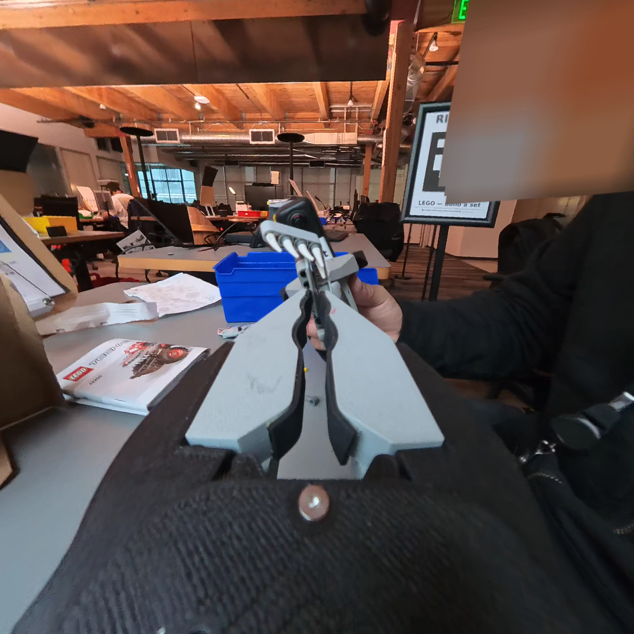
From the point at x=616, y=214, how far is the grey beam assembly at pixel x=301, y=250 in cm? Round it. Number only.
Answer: 29
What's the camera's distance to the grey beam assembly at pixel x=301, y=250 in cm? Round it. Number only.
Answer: 15
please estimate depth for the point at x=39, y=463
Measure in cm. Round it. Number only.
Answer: 21
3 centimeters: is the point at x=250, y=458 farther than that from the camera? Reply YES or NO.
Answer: YES.
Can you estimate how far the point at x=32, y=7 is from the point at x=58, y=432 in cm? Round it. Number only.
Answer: 572
